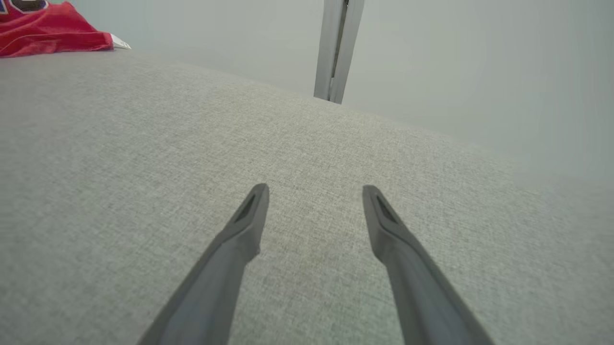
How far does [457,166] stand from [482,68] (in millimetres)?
384

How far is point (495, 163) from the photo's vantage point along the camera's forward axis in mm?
222

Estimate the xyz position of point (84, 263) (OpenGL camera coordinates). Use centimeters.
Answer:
(-10.4, -4.3, -10.7)

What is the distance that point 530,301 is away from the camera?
0.117 metres

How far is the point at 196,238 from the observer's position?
12.2 centimetres

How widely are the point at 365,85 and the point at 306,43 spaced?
16.7cm

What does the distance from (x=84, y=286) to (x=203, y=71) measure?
295 mm

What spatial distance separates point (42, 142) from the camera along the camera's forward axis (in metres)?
0.165

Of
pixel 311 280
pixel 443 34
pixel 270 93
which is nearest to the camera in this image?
pixel 311 280

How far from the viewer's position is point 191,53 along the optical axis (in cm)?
66.7

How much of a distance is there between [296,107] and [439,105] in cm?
41.4

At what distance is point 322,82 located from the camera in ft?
1.934

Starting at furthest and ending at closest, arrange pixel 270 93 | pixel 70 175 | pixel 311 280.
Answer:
pixel 270 93, pixel 70 175, pixel 311 280

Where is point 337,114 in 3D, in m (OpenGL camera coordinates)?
(0.035, 0.064, -0.265)

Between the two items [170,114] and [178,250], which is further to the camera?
[170,114]

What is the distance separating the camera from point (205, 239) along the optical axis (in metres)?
0.122

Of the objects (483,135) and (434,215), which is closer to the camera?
(434,215)

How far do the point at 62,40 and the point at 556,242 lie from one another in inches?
23.48

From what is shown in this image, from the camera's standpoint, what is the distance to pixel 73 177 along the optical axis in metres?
0.143

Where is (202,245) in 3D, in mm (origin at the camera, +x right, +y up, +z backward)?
(-53, -38, -119)

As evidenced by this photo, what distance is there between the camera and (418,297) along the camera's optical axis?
6.0cm

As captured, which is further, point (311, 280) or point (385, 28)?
point (385, 28)

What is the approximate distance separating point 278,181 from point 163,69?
0.855ft
